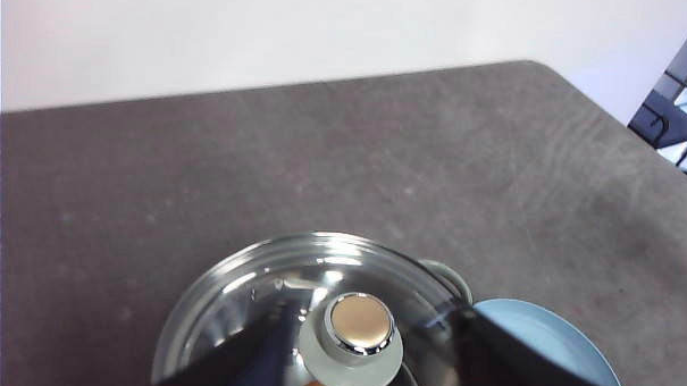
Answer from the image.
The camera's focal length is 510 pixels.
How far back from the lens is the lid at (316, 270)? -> 432 millimetres or so.
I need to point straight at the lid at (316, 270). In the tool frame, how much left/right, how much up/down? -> Move the gripper 47 millimetres left and 126 millimetres down.
